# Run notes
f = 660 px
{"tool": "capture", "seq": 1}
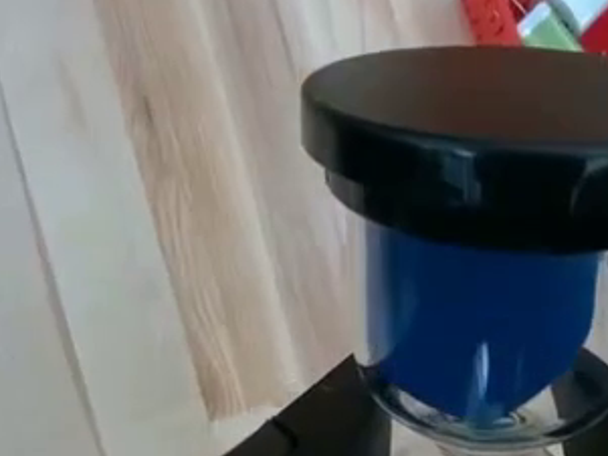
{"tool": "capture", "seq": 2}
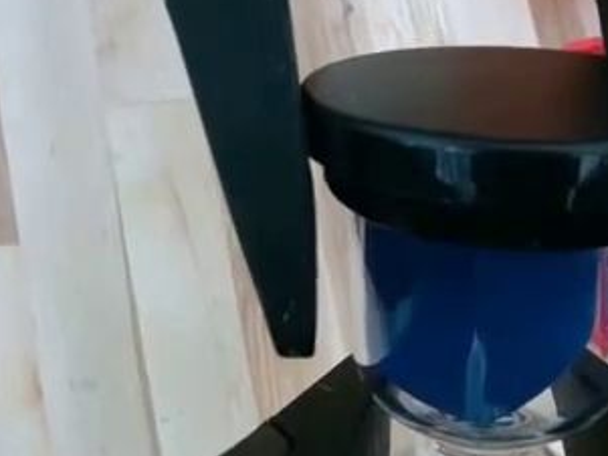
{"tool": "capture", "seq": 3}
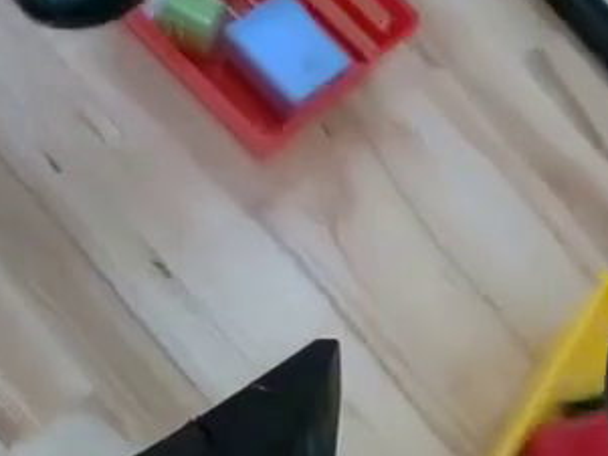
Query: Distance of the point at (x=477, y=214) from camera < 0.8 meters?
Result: yes
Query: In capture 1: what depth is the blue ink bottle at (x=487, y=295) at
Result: about 0.057 meters
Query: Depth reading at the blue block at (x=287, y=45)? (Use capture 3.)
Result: about 0.360 meters
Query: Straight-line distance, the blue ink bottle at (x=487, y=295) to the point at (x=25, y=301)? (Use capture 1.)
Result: about 0.266 meters
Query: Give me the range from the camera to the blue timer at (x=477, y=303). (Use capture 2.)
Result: about 0.058 meters
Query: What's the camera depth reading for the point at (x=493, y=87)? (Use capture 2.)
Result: about 0.063 meters
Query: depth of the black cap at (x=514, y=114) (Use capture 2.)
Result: about 0.055 meters
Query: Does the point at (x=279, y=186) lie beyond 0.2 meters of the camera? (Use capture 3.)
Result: yes
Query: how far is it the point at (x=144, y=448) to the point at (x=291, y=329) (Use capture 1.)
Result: about 0.079 meters
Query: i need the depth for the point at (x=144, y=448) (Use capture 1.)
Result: about 0.288 meters
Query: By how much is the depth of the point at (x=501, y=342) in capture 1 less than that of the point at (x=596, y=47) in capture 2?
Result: 0.213 meters
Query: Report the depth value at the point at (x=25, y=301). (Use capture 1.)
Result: about 0.289 meters
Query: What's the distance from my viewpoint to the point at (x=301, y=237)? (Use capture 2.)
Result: about 0.065 meters
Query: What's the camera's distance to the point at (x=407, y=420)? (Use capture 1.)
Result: about 0.069 meters
